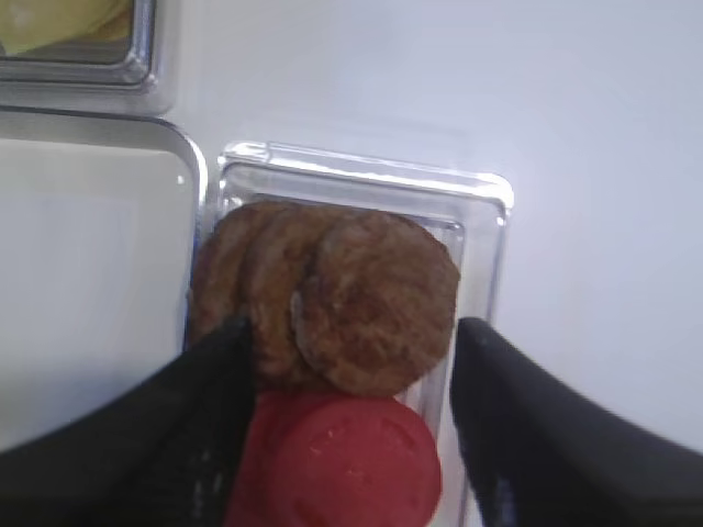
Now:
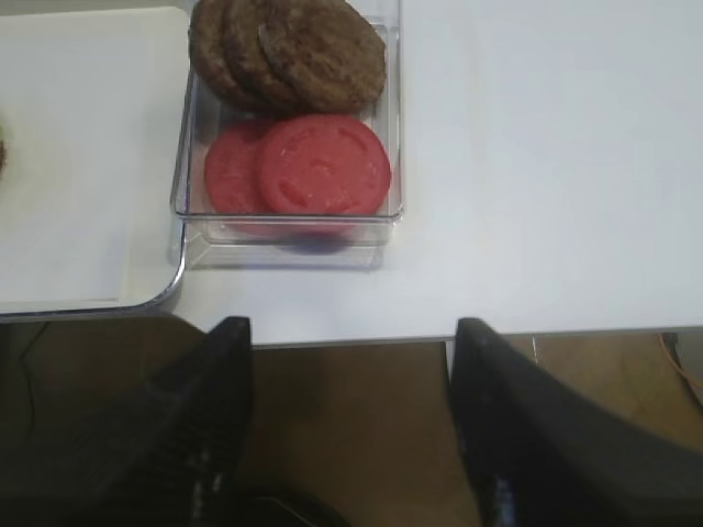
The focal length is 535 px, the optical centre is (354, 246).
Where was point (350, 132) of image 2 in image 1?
[397, 423]
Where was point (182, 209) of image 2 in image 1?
out of view
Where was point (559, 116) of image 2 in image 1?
[664, 393]
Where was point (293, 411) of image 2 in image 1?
hidden
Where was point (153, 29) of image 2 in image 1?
[137, 181]
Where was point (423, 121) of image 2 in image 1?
hidden
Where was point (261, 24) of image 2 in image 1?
[296, 292]
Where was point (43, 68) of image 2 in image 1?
out of view
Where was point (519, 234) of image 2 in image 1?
out of view
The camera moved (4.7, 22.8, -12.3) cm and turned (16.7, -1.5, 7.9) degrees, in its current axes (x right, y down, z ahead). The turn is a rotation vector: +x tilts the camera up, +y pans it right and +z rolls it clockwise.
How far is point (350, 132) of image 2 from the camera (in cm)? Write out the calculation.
Same point in image 1: (397, 423)
Lens distortion: small
Corrected for the turn = (397, 423) rotated by (-16.7, 1.5, -7.9) degrees = (459, 611)
Parallax in y = 611 - 132 = 479 px
Pixels from centre = 611 - 246 = 365 px
Depth = (focal length · move down - pixels from centre · move ahead) / parallax = (535 · 22.8 - 365 · (-12.3)) / 479 = (12198 - (-4489.5)) / 479 = 16687.5 / 479 = 34.8 cm
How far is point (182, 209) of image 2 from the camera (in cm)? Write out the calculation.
Same point in image 1: out of view, so can't triangulate
Depth ≈ 30.5 cm
